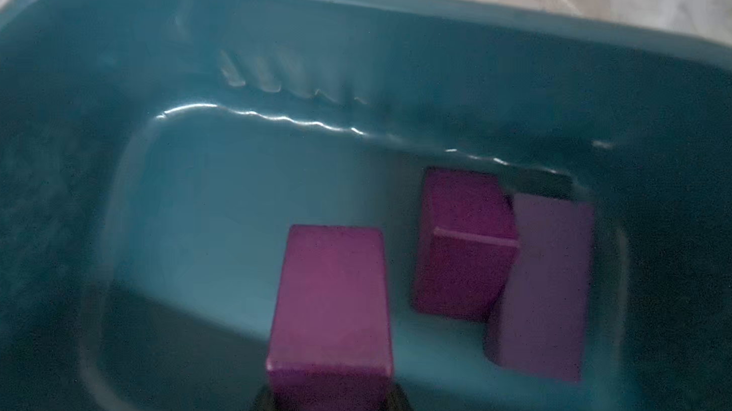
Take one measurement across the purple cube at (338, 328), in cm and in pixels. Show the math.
Physical span ≈ 3.0 cm
Edges: (272, 325), (390, 331)
Apparent span = √((390 - 272)² + (331 - 325)²) = 118 px
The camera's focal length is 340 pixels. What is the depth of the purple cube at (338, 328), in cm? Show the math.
Depth = focal length × physical span / apparent span = 340 × 3.0 / 118 = 8.6 cm
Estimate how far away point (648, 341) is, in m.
0.120
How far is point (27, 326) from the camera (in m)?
0.129
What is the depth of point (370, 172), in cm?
14.8
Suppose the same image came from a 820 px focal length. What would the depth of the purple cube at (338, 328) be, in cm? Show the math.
Depth = focal length × physical span / apparent span = 820 × 3.0 / 118 = 20.8 cm
